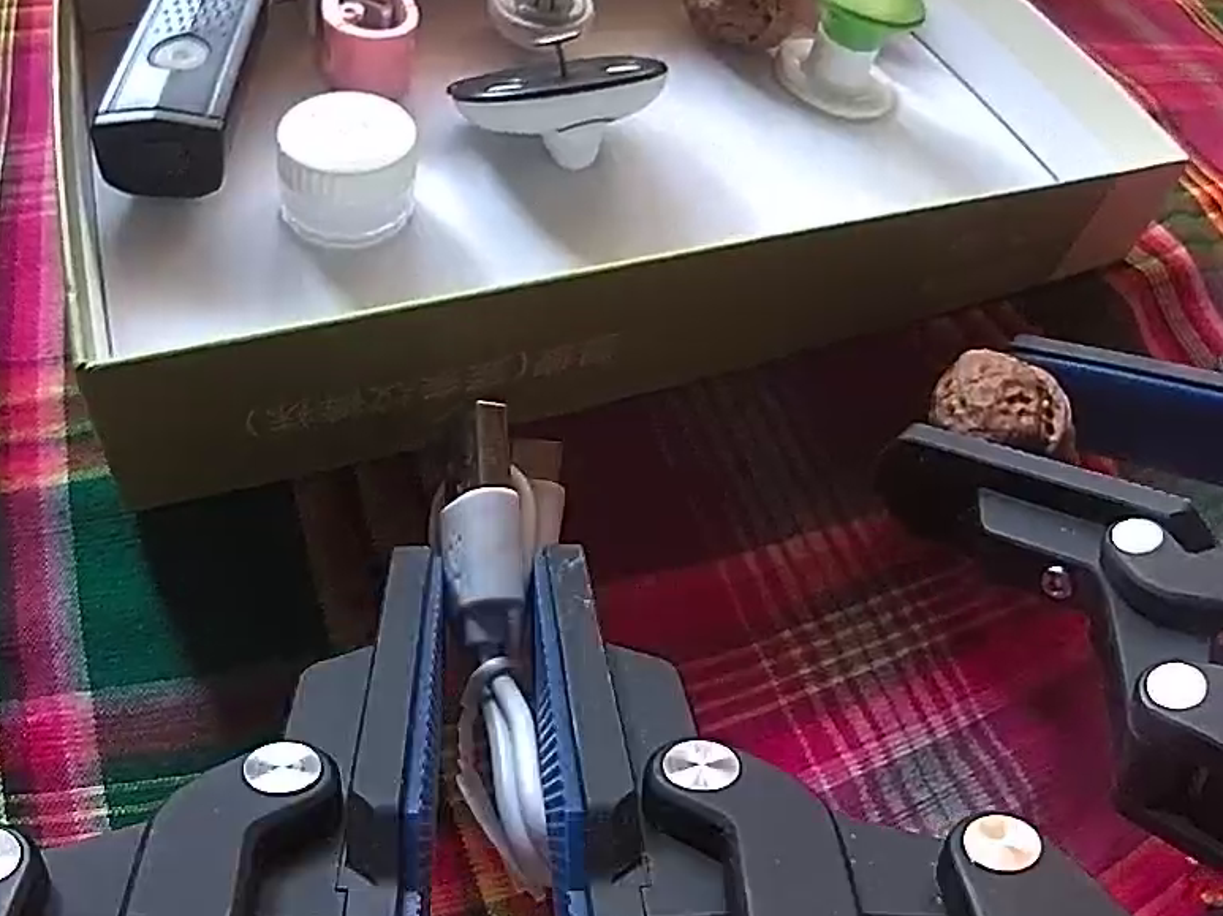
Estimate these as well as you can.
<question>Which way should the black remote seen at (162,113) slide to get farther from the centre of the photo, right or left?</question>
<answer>left</answer>
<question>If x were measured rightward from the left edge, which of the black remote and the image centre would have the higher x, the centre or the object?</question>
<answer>the centre</answer>
